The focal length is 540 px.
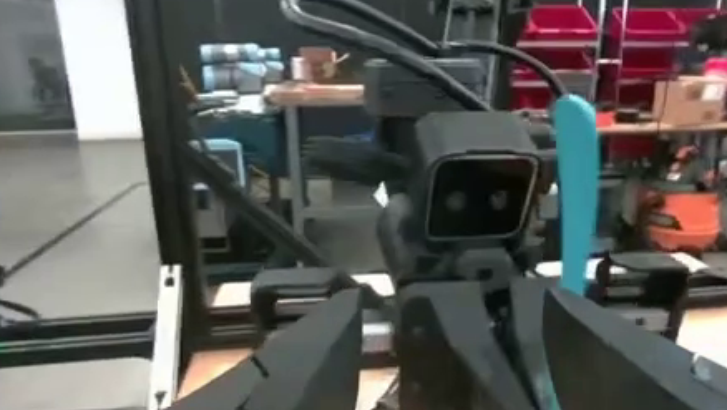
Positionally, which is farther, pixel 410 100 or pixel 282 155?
pixel 282 155

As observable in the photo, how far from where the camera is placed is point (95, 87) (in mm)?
5361

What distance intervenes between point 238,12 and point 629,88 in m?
2.904

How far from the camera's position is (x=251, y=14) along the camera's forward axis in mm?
3952

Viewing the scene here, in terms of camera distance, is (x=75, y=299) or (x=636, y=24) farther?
(x=636, y=24)

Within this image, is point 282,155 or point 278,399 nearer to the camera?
point 278,399

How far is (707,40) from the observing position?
11.815 feet

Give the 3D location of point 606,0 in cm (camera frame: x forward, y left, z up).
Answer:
(432.3, -201.3, 168.9)

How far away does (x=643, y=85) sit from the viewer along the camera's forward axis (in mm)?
3820

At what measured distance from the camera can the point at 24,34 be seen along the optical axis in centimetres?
510.9

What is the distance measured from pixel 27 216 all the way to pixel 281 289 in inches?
171.07

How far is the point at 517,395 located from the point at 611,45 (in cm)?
447.6

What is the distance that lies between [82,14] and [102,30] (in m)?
0.208

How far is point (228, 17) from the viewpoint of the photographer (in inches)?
153.79

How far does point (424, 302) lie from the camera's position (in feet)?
0.647

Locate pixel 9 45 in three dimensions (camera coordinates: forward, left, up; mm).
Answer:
(5100, 3204, 1444)

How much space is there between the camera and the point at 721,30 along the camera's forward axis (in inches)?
140.90
